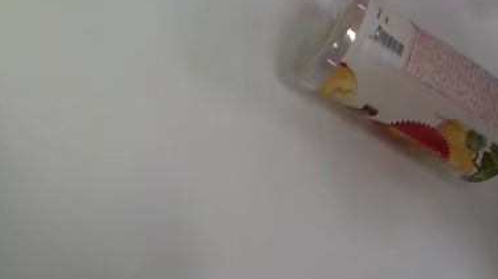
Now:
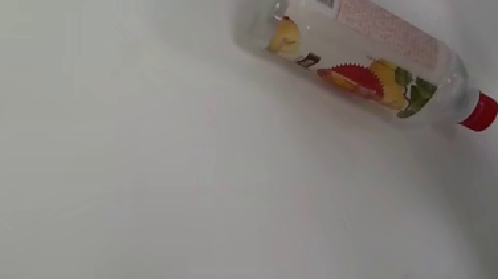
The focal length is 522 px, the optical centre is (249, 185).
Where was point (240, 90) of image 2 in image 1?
[278, 139]
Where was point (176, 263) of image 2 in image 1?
out of view
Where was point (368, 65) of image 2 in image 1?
[436, 125]
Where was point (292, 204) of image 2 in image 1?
out of view
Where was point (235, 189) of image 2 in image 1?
[262, 266]
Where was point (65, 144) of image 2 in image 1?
[65, 209]
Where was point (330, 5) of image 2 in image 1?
[398, 52]
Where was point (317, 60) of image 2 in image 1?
[374, 112]
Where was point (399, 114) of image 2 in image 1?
[464, 177]
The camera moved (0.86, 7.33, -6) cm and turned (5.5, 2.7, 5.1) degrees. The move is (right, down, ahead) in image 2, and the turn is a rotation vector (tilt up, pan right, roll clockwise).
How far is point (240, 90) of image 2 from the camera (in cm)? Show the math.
Match in image 1: (278, 139)
Lens distortion: small
With the camera's turn undone = (278, 139) rotated by (-5.5, -2.7, -5.1) degrees = (251, 188)
Shift in y = 188 − 90 = 98 px
Pixels from centre = 188 − 185 = 3 px
Depth = (focal length × move down − pixels from centre × move ahead) ÷ shift = (522 × 7.33 − 3 × (-6)) ÷ 98 = (3826.26 − (-18)) ÷ 98 = 3844.26 ÷ 98 = 39.2 cm
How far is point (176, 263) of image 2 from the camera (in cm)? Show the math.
Match in image 1: out of view, so can't triangulate
Depth by eye ≈ 32.6 cm
